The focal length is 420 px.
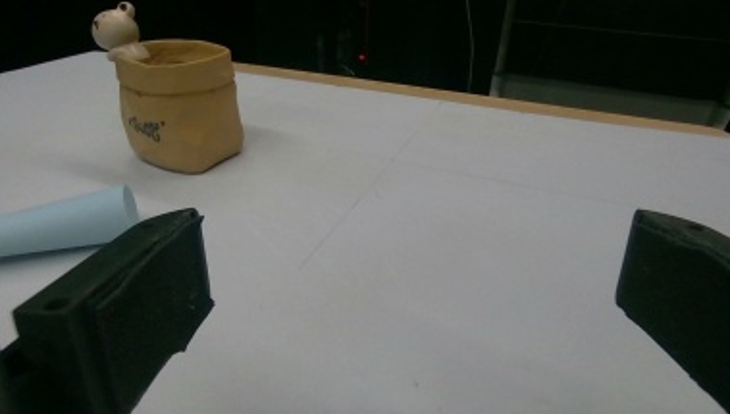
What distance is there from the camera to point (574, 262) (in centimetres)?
22.6

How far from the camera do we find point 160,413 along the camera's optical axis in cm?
15.3

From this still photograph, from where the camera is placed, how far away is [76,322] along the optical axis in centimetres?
5.5

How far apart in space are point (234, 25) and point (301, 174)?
4.185ft

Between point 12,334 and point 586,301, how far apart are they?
0.854ft

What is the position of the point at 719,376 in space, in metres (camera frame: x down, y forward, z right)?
(0.029, 0.068, 0.060)

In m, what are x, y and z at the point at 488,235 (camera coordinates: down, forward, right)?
(0.017, 0.245, 0.073)

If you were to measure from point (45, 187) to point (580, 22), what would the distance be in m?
1.648

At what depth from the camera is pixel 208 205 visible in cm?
26.9

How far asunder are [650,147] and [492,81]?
1.314 metres

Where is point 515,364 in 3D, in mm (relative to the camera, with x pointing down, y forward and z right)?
(66, 171, 63)

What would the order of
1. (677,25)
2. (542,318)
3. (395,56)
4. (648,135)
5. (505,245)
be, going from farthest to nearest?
(395,56), (677,25), (648,135), (505,245), (542,318)

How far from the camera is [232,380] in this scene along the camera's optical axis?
6.48 inches

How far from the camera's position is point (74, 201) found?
0.225 meters

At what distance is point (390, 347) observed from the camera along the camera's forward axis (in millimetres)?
178

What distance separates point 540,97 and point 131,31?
1.561 metres

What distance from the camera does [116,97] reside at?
0.434 metres

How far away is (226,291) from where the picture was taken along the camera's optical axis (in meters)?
0.205

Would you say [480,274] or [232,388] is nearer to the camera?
[232,388]

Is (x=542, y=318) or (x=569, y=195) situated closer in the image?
(x=542, y=318)

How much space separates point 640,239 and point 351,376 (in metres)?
0.121

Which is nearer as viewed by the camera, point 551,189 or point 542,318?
point 542,318

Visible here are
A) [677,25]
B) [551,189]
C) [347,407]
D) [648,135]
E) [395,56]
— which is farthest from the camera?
[395,56]
